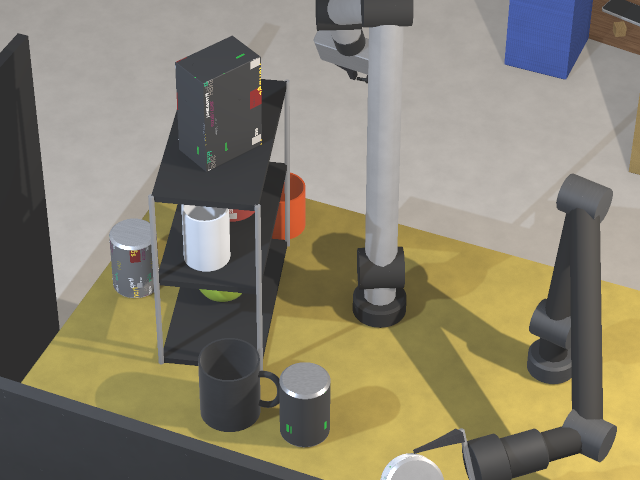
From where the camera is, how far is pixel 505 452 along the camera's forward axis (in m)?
2.804

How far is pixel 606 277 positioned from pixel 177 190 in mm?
1595

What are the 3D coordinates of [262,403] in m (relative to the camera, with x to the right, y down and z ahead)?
(-0.085, 0.242, 3.026)

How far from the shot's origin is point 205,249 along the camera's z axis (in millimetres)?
3000

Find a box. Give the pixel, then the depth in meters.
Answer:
(219,103), 2.886 meters

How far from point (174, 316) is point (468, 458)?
59.6cm

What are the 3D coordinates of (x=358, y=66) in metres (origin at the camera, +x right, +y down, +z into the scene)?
(0.062, -0.281, 3.306)

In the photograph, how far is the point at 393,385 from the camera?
309.7 cm

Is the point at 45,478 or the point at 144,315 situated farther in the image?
the point at 144,315

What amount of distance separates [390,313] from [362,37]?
0.445 m

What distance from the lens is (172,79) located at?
15.705 ft

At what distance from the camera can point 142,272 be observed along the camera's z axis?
319.8 centimetres

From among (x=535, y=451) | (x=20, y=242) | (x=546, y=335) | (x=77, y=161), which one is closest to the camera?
(x=535, y=451)

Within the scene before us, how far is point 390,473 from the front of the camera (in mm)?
2787

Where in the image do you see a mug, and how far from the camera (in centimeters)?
[232,385], 295.7 centimeters

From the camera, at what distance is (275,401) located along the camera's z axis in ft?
9.894

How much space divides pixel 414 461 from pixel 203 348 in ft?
1.292

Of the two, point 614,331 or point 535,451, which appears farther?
point 614,331

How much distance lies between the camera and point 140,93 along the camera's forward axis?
474.6 centimetres
